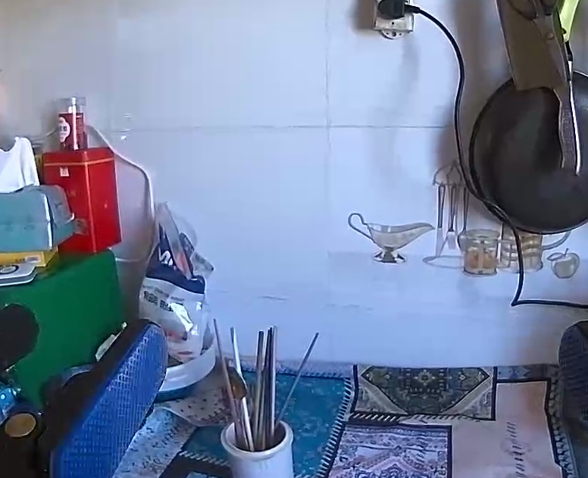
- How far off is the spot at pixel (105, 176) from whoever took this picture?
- 33.1 inches
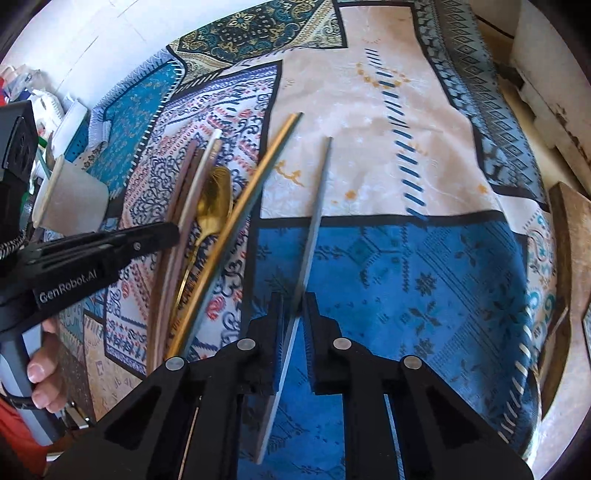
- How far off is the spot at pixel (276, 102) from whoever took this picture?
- 6.9 inches
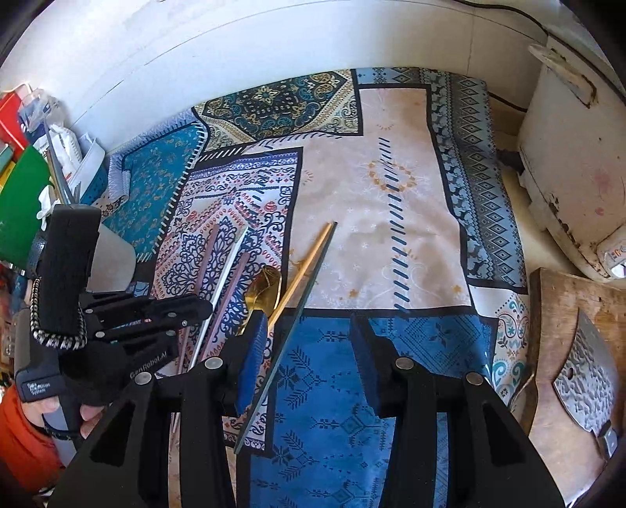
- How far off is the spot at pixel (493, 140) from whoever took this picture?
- 7.3 inches
